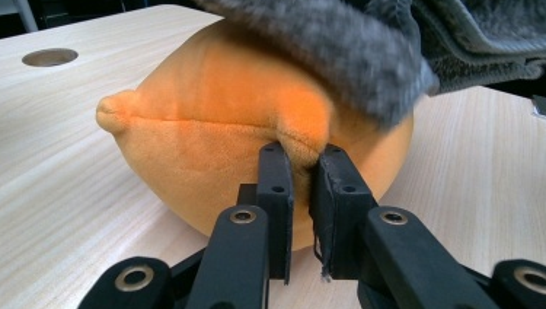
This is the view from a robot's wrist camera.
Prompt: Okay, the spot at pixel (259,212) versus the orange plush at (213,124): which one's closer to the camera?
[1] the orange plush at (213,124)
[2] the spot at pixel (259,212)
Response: 2

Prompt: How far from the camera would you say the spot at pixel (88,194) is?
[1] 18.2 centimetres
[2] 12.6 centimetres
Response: 1

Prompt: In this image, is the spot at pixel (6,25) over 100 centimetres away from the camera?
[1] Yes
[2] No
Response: 1

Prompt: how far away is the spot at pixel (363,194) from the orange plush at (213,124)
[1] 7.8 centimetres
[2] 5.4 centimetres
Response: 2

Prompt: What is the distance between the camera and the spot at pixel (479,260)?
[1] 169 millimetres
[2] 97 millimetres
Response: 1

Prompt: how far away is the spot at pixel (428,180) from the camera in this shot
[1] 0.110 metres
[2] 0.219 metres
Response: 2

